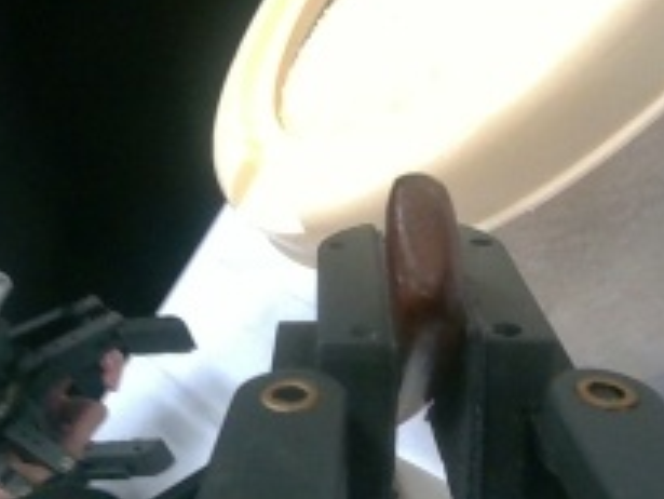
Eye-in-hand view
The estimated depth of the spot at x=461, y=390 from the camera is 8.3 centimetres.
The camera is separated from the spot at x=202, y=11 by 123.6 centimetres.
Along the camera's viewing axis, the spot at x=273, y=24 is 26.0 centimetres out.
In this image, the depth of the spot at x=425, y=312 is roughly 8.5 centimetres.
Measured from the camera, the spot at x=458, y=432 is 8.5 centimetres away.
